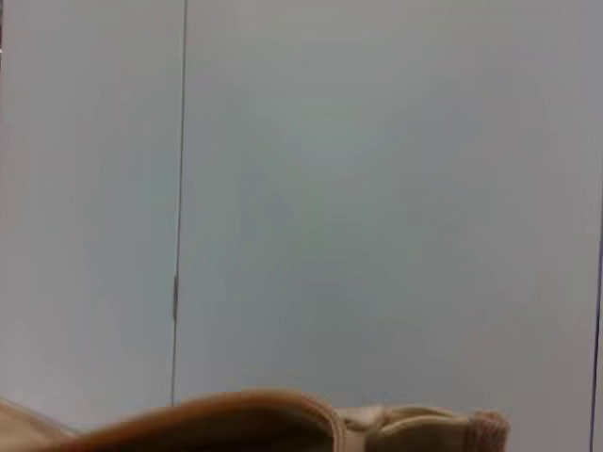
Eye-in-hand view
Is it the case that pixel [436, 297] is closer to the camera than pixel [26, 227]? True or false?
True.
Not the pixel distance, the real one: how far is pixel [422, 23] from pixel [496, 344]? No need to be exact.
About 266 millimetres apart.
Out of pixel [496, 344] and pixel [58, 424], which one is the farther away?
pixel [58, 424]
